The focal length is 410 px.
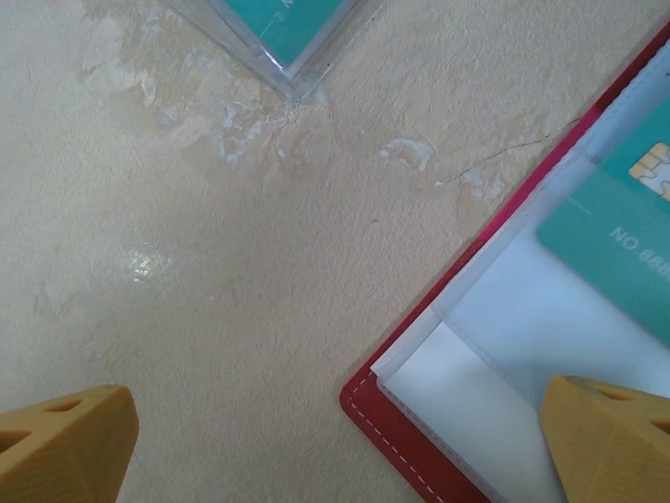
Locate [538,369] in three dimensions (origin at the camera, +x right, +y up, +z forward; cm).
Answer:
(4.9, -2.8, 9.5)

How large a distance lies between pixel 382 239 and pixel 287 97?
5.7 cm

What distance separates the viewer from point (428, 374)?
0.105 meters

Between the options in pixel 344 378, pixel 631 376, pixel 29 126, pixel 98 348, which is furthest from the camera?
pixel 29 126

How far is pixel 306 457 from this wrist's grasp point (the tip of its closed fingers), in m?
0.033

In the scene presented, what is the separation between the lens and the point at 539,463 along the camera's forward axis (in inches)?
3.77

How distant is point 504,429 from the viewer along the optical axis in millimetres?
96

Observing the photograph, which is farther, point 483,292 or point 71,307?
point 71,307

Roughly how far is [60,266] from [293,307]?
0.097 metres

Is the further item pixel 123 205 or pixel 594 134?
pixel 123 205

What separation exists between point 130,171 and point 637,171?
0.508 feet

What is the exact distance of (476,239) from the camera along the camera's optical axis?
0.109m

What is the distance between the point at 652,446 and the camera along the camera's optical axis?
63mm

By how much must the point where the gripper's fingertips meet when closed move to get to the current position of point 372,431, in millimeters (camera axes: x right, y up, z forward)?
(10, -15, 15)

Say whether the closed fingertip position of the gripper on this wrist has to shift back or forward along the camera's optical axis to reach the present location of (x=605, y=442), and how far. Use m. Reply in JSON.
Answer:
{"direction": "back", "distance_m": 0.021}

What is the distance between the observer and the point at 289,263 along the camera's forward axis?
4.91 inches

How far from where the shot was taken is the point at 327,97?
12.9 centimetres

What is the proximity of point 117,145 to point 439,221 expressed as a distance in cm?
12.2

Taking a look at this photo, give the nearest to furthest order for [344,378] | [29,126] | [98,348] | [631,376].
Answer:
[631,376] → [344,378] → [98,348] → [29,126]

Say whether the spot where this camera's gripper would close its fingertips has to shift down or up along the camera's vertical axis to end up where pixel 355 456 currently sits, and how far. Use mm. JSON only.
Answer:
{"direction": "down", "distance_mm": 22}

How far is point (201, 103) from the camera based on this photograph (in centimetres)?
14.4

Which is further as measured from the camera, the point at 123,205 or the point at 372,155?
the point at 123,205

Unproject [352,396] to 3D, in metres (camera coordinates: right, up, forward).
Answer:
(0.006, -0.041, 0.112)

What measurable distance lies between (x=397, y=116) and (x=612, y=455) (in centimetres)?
9.5

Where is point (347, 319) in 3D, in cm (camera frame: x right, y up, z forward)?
(0.5, -2.0, 11.7)

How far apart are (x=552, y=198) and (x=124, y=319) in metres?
0.138

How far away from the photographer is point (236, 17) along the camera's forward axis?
11.5 cm
